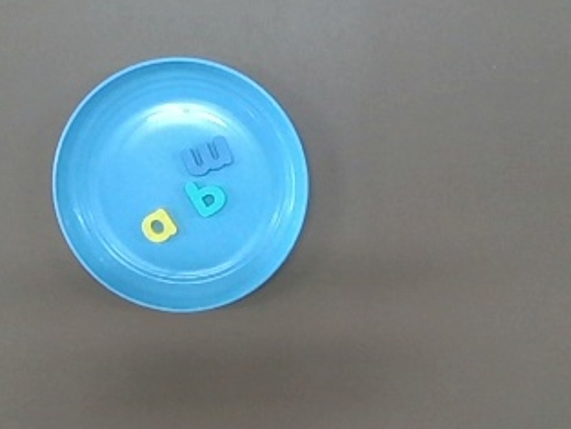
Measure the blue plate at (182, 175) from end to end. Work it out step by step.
Physical size ≈ 19.7 cm
Endpoints: (90, 94), (271, 276)
Apparent size = sqrt((271 - 90)^2 + (276 - 94)^2) = 257 px
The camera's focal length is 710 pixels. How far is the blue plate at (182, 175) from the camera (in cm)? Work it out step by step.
Distance from the camera = focal length * physical size / apparent size = 710 * 19.7 / 257 = 54.4 cm
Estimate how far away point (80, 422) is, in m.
0.604
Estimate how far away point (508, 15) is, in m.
0.546
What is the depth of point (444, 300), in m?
0.586
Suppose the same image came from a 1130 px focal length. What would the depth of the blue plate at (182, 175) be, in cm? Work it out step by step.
Distance from the camera = focal length * physical size / apparent size = 1130 * 19.7 / 257 = 86.6 cm
